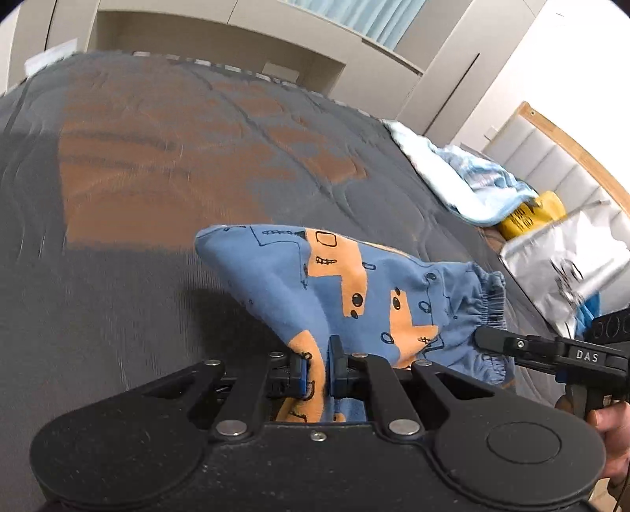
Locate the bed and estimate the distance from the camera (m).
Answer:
(157,166), 0.320 m

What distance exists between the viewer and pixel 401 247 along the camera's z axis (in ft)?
1.491

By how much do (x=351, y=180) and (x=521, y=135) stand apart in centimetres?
135.3

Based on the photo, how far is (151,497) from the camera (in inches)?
1.34

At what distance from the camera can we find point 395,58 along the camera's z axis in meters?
1.353

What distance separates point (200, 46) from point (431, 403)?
6.462ft

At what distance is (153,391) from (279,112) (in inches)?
28.14

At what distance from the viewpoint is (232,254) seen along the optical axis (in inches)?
5.99

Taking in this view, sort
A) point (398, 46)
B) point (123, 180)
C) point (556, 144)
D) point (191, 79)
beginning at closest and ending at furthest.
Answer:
1. point (123, 180)
2. point (191, 79)
3. point (556, 144)
4. point (398, 46)

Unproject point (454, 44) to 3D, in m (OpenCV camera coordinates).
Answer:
(0.846, -1.431, 1.298)

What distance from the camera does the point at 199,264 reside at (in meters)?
0.257

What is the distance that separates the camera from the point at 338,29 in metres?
1.158

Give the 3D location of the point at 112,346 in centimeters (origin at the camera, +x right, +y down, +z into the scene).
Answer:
(-15.0, 5.4, 17.0)

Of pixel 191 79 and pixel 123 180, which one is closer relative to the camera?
pixel 123 180

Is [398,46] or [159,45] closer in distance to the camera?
[159,45]

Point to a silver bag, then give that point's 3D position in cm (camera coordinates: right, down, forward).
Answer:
[566, 259], at (60.0, -2.9, 53.2)

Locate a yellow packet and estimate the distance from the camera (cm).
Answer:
(531,214), 77.1 cm

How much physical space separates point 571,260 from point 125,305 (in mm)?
832

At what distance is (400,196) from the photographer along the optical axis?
60.6 centimetres

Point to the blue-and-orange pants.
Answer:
(354, 290)

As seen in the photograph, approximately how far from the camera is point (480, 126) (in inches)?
66.53
